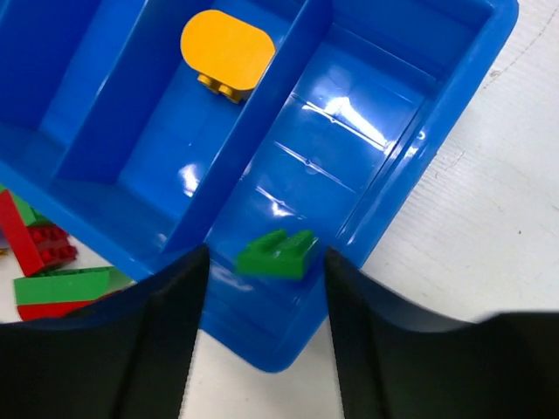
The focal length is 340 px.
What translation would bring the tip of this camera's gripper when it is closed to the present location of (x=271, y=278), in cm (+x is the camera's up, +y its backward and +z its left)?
(-2.8, -9.0, 0.0)

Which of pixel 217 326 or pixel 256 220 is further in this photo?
pixel 256 220

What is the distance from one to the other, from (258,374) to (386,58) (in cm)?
23.5

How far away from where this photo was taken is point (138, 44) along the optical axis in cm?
20.1

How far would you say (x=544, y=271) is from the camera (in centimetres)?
21.6

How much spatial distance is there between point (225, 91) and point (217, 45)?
0.088ft

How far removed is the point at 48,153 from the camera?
9.26 inches

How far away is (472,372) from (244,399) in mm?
245

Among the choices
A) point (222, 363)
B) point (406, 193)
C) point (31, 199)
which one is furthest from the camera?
point (222, 363)

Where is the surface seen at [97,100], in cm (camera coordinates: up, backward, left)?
(6.7, -19.9, 10.7)

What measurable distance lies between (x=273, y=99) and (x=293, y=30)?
0.145ft

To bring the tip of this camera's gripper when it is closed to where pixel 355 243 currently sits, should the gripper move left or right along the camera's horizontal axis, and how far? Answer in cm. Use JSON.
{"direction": "right", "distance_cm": 4.0}

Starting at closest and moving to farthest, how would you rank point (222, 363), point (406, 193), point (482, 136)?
point (406, 193)
point (482, 136)
point (222, 363)

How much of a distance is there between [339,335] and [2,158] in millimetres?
201

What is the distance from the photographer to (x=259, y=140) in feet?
0.765

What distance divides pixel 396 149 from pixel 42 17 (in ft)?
0.823

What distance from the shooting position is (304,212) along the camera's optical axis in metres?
0.234

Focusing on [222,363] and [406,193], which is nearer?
[406,193]

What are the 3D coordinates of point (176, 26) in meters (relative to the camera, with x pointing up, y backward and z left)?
(0.123, -0.221, 0.067)

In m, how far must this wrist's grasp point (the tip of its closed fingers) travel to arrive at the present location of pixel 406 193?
0.067

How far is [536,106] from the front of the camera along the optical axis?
213 millimetres

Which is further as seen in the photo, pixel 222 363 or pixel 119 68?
pixel 222 363

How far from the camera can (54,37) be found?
0.791ft

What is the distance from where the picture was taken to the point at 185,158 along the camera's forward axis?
248mm

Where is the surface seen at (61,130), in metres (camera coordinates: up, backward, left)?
(0.066, -0.265, 0.171)

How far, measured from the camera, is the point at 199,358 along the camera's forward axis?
0.257 meters

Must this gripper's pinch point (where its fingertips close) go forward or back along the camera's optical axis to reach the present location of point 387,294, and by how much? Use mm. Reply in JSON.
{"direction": "back", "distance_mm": 57}
